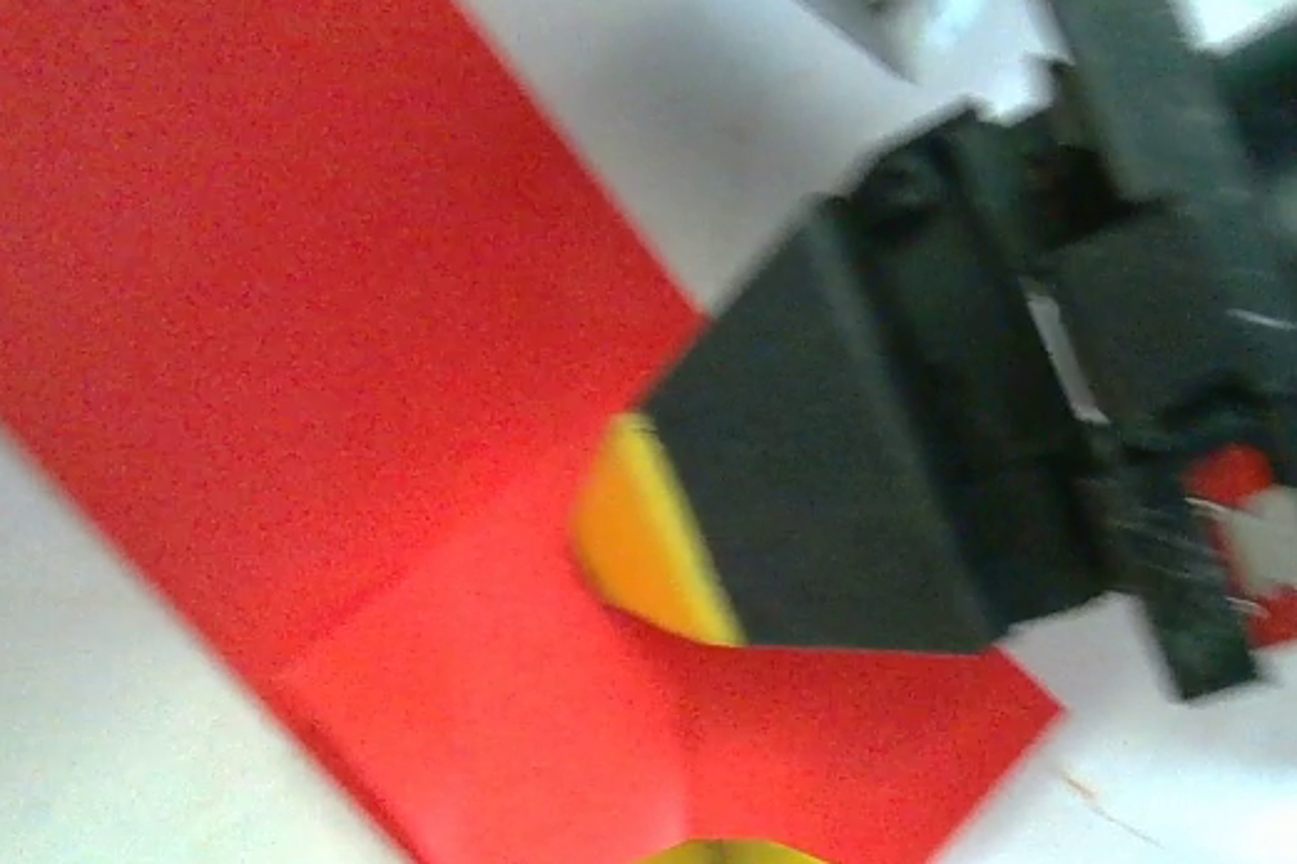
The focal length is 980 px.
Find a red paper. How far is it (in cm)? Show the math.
Position in the image: (270, 262)
Endpoints: (189, 617), (636, 240)
Span in the image = √((636 − 189)² + (617 − 240)²) = 585 px
Physical span ≈ 9.6 cm
Distance = focal length × physical span / span in the image = 980 × 9.6 / 585 = 16.1 cm
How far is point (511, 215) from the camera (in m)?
0.17
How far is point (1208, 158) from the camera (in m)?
0.08
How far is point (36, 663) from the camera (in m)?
0.14
